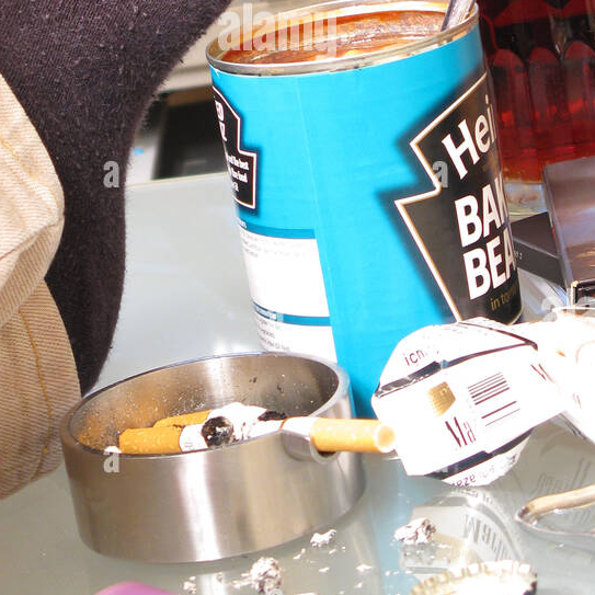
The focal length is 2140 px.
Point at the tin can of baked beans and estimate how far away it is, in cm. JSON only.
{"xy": [363, 174], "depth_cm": 57.8}
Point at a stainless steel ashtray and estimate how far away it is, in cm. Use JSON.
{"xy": [210, 478], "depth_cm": 54.3}
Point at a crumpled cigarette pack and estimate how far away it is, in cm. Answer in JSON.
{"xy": [547, 378], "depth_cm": 55.9}
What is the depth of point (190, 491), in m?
0.545
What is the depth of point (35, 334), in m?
0.622
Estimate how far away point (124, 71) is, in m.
0.712
